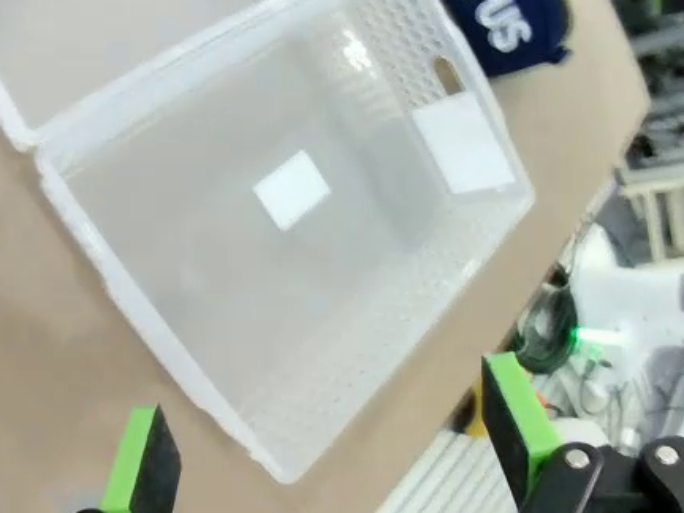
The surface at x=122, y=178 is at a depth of 315mm.
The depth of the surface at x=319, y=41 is 405mm.
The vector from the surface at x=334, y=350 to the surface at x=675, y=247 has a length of 2738mm.
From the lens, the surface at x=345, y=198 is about 412mm away.
